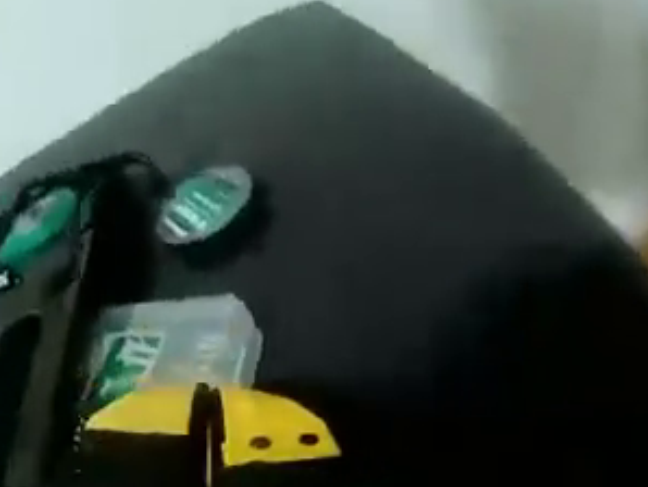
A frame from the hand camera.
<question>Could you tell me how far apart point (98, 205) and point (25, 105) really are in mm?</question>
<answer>350</answer>
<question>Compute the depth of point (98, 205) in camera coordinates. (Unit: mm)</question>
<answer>223</answer>
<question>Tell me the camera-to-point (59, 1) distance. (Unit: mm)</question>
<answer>386</answer>
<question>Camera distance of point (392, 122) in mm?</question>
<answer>236</answer>
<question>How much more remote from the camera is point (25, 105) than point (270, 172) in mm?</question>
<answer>208</answer>
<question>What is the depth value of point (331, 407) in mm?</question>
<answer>132</answer>
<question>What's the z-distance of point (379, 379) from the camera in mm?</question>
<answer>137</answer>
